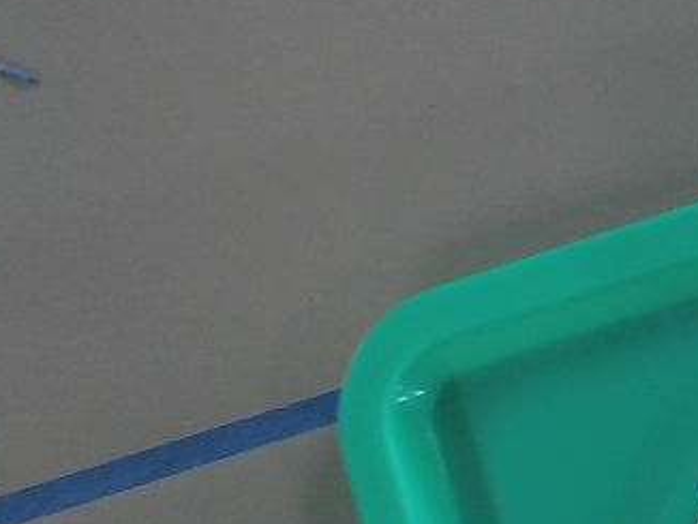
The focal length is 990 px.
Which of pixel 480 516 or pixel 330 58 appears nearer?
pixel 480 516

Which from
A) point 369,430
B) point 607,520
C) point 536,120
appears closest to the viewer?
point 369,430

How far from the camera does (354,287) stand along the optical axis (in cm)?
31.2

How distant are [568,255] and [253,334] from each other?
103 mm

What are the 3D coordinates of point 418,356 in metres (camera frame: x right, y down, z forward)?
(0.019, 0.026, 0.272)

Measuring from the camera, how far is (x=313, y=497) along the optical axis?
0.305 metres

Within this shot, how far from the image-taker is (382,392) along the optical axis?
271mm

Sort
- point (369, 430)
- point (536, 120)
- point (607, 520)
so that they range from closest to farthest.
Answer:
point (369, 430) < point (607, 520) < point (536, 120)

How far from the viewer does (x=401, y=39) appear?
1.050 feet

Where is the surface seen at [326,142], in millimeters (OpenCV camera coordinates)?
(-7, -38, 319)

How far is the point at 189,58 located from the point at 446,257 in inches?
4.11

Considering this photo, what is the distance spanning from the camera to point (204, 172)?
32.2cm

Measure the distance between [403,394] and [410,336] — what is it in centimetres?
1.7

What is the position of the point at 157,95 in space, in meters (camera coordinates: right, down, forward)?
(-0.061, -0.053, 0.326)

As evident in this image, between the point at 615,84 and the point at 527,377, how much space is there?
0.098 metres

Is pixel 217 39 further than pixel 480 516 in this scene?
Yes

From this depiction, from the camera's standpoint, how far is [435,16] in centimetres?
32.0

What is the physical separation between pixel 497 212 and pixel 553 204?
1.8 centimetres

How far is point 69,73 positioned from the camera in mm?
330

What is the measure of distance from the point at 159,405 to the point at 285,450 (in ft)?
0.136

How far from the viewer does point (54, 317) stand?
0.321 metres

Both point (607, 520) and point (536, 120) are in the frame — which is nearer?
point (607, 520)

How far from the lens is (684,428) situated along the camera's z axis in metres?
0.291
